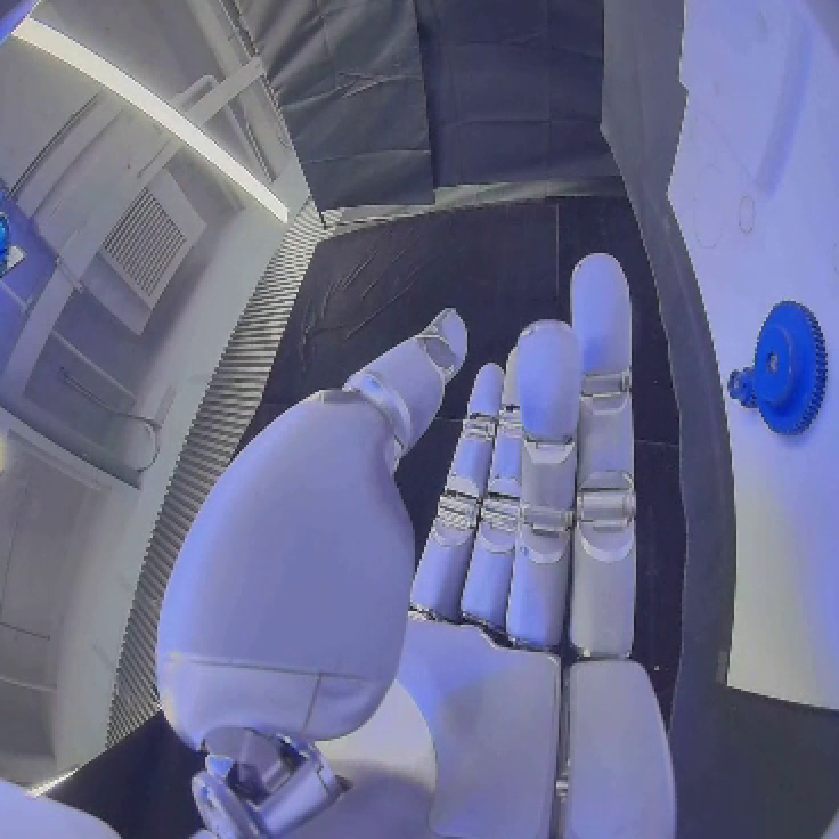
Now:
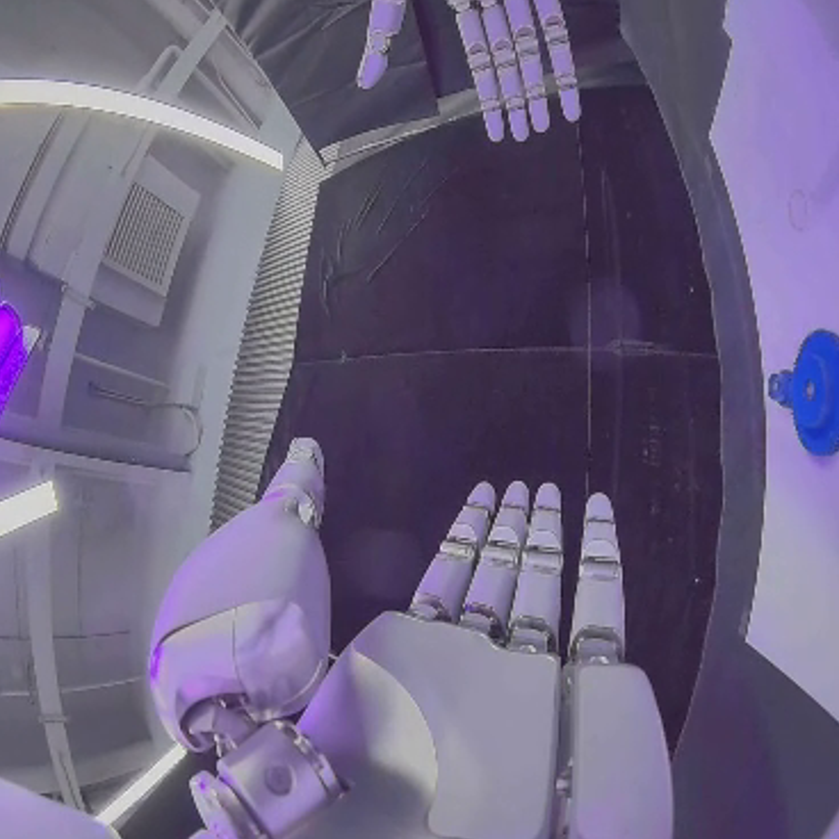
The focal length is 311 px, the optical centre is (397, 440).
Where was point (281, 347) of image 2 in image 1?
[252, 385]
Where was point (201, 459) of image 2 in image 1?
[152, 479]
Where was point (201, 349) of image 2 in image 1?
[175, 371]
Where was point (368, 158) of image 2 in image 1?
[365, 229]
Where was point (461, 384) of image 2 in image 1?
[421, 449]
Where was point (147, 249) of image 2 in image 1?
[144, 257]
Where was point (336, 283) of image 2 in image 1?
[314, 337]
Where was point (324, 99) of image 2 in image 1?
[334, 164]
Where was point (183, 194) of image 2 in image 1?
[190, 219]
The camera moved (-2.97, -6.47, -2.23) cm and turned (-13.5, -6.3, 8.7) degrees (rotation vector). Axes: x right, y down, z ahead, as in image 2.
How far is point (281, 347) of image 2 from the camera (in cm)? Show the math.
Match in image 1: (252, 385)
Lens distortion: too large to triangulate
Depth ≈ 114.4 cm
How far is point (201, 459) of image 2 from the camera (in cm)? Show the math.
Match in image 1: (152, 479)
Lens distortion: too large to triangulate
Depth ≈ 129.0 cm
